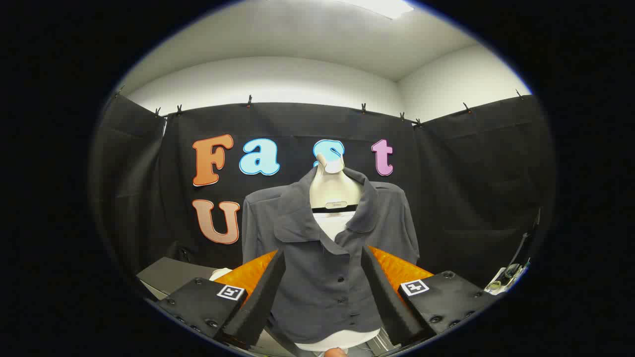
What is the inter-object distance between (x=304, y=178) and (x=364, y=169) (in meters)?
0.76

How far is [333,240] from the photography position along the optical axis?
333mm

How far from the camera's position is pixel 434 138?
1.07 m

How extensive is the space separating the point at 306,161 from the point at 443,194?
1.04 m

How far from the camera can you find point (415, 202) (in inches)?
45.41

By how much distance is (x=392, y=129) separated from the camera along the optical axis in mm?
1166

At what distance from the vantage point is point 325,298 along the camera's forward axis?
0.28 metres

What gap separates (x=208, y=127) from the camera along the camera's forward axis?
746 mm

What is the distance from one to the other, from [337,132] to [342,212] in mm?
804

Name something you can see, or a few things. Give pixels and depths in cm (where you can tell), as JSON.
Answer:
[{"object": "grey desk", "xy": [168, 275]}, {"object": "cable", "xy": [521, 249]}, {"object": "booth wall", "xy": [471, 188]}, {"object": "grey button-up shirt", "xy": [322, 267], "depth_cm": 30.1}, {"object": "pale mannequin torso", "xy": [333, 191], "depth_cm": 36.6}]

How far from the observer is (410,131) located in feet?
4.02

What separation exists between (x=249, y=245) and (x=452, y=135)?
4.748 ft

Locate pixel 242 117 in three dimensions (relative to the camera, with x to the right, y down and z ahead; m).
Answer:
(-0.496, -0.454, 0.829)

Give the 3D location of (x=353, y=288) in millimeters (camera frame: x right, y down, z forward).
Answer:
(77, 307, 300)

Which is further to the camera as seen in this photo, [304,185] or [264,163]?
[264,163]

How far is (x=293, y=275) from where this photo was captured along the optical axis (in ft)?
0.95

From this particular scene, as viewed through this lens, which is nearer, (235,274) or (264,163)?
(235,274)

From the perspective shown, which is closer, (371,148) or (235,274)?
(235,274)
